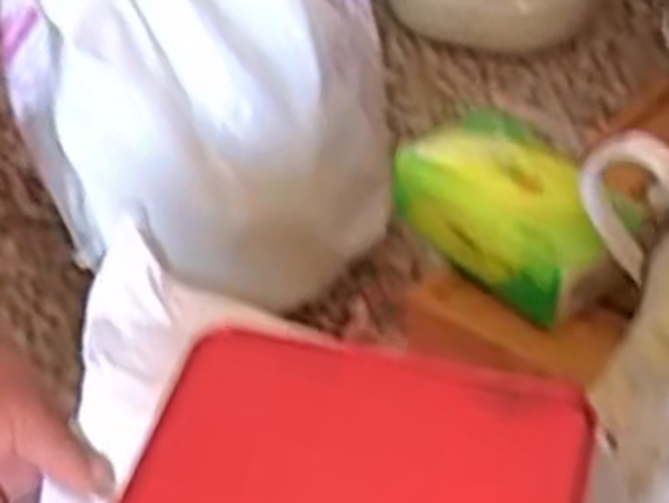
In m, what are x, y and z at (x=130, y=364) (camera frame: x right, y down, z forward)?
(-0.096, 0.053, 0.570)

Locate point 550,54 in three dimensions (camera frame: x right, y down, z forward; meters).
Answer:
(0.155, -0.141, 0.884)

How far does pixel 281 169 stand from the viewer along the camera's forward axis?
0.614 m

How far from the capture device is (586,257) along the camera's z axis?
55.4 centimetres

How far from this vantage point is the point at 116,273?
0.597 meters

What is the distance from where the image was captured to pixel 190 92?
1.959ft

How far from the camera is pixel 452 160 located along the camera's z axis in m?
0.595

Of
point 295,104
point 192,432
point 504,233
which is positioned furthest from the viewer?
point 295,104

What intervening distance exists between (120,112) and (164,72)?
0.032 m

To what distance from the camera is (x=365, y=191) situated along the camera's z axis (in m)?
0.701

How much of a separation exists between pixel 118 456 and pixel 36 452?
0.169ft

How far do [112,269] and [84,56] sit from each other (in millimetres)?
105

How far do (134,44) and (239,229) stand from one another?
0.352 feet

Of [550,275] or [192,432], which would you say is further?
[550,275]

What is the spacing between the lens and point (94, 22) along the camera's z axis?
56.1 centimetres

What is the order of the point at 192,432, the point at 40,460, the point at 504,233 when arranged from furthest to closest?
the point at 504,233 > the point at 40,460 > the point at 192,432

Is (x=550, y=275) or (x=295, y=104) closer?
(x=550, y=275)

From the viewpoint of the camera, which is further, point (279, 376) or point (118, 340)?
point (118, 340)

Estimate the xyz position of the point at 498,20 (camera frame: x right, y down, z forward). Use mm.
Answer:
(116, -162, 874)

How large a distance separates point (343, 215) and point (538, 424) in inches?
12.66

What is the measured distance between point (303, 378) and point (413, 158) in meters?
0.255

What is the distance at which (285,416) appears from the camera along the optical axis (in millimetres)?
355

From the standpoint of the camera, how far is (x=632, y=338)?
0.464 meters
